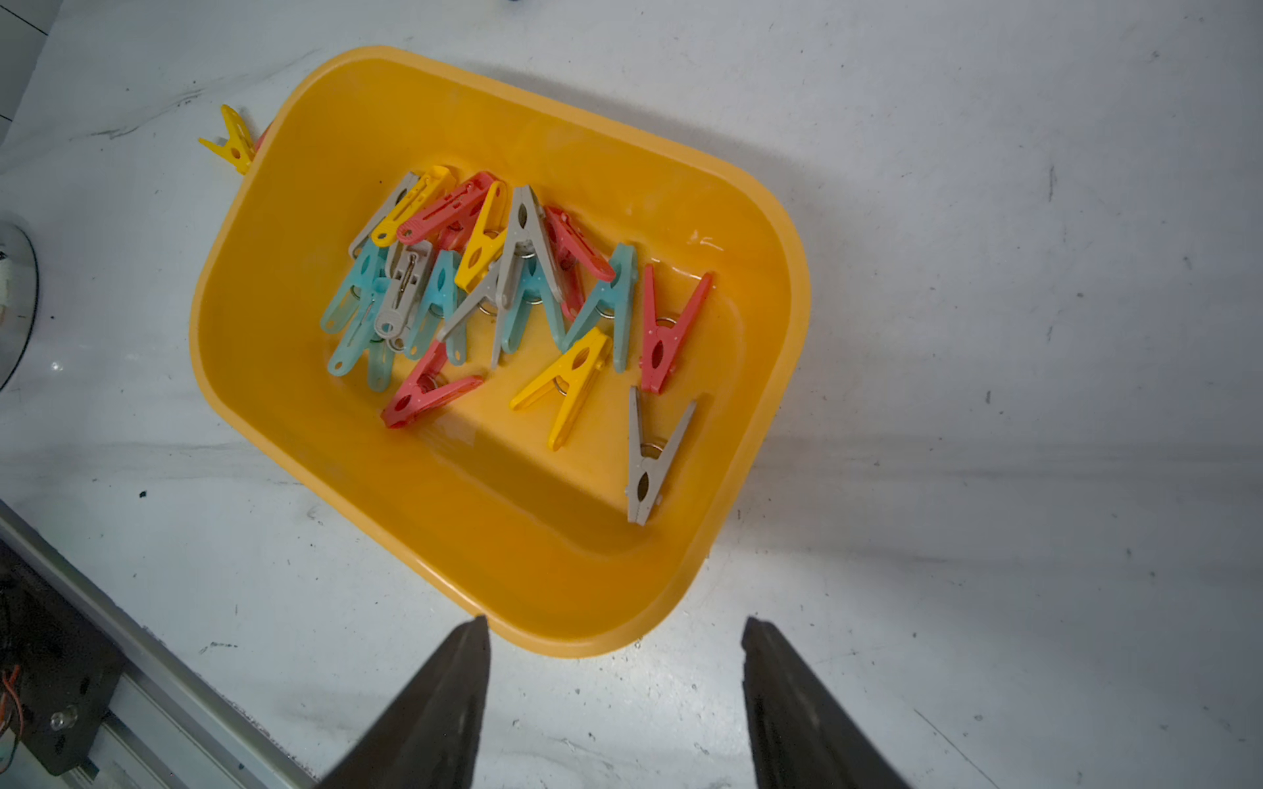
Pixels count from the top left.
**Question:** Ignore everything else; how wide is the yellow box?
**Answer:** About 6.5 in.

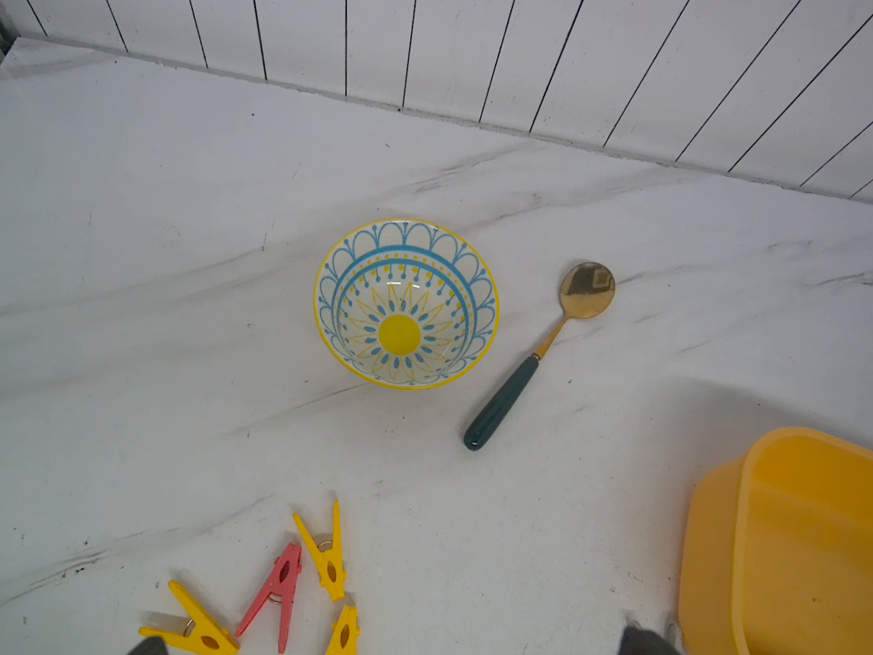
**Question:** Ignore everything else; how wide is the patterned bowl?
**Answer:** About 4.7 in.

